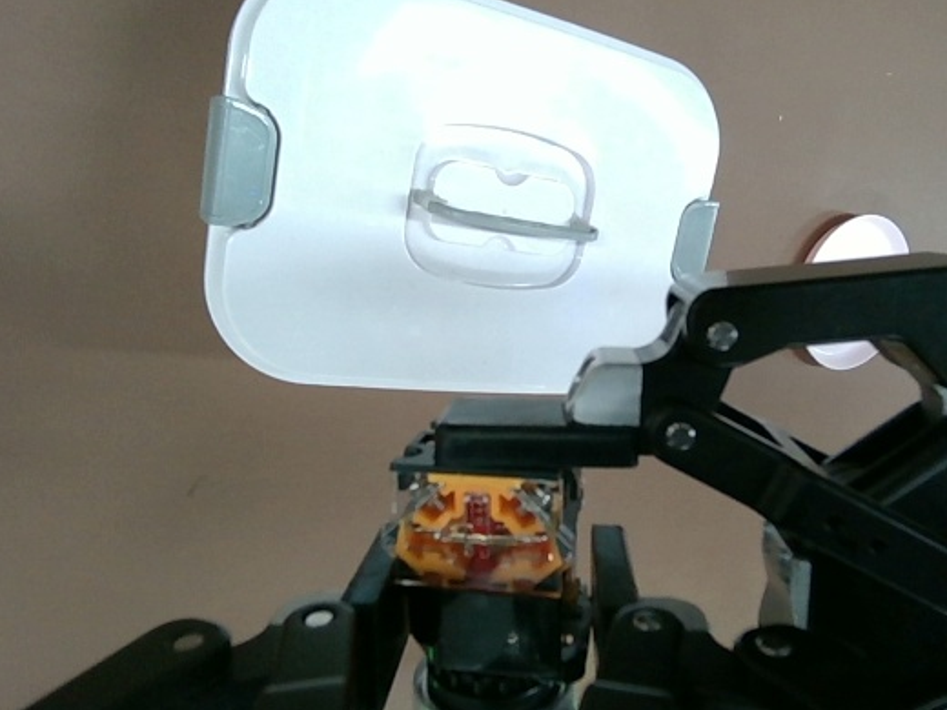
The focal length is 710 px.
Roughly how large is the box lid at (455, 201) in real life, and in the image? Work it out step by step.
Actual span ≈ 31.7 cm
Edge pixels: (207, 140), (686, 259)
Span in the image = √((686 - 207)² + (259 - 140)²) = 494 px
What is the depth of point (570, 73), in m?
0.437
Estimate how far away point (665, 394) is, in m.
0.141
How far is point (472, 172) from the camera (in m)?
0.421
